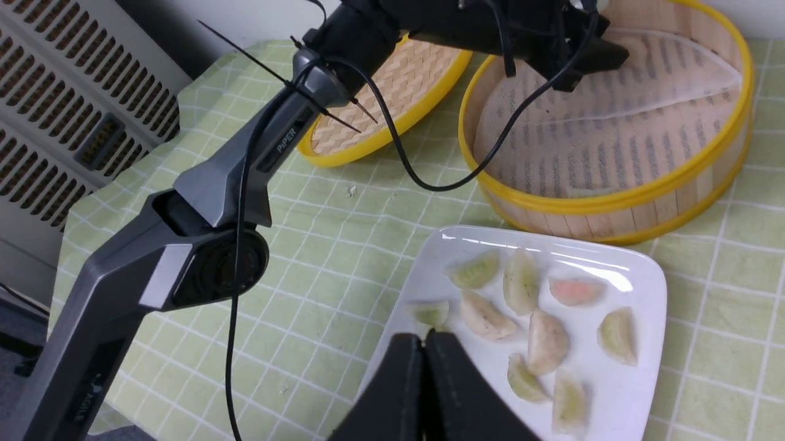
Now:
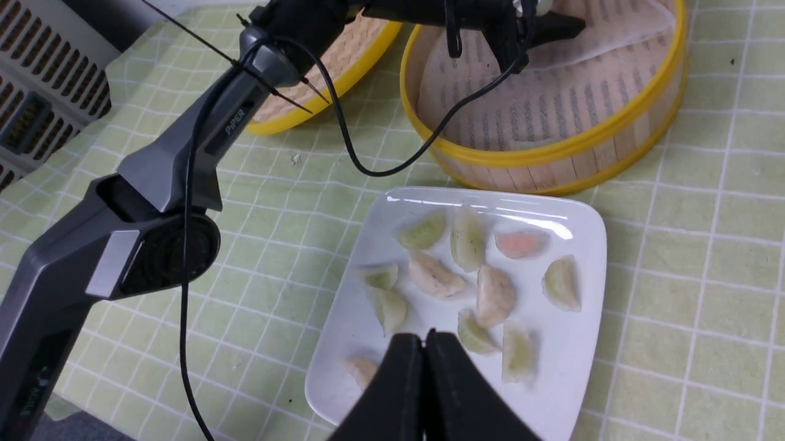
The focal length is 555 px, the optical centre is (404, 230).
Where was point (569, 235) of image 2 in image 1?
[628, 286]
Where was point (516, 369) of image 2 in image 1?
[566, 420]
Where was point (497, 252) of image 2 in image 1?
[550, 297]
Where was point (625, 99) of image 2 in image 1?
[688, 152]
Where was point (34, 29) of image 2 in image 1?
[116, 55]
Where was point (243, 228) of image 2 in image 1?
[297, 254]
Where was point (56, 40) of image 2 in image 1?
[135, 66]
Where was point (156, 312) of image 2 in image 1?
[208, 331]
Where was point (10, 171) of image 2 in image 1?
[82, 186]
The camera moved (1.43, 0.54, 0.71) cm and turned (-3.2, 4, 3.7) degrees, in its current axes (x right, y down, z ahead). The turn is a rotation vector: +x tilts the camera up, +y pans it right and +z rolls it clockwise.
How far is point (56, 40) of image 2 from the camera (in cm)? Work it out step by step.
Same point in image 1: (135, 66)
Lens distortion: small
Corrected for the turn = (135, 66) rotated by (3.2, -4, -3.7) degrees = (68, 45)
Disparity in x = 68 - 56 = 12 px
Pixels from centre = 68 - 404 = -336 px
Depth = (focal length × move right - pixels from centre × move ahead) / disparity = (555 × 1.43 - (-336) × 0.71) / 12 = (793.65 - (-238.56)) / 12 = 1032.21 / 12 = 86.0 cm
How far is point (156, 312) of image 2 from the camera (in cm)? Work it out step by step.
Same point in image 1: (208, 331)
Lens distortion: small
Corrected for the turn = (208, 331) rotated by (3.2, -4, -3.7) degrees = (171, 315)
Disparity in x = 171 - 156 = 15 px
Pixels from centre = 171 - 404 = -233 px
Depth = (focal length × move right - pixels from centre × move ahead) / disparity = (555 × 1.43 - (-233) × 0.71) / 15 = (793.65 - (-165.43)) / 15 = 959.08 / 15 = 63.9 cm
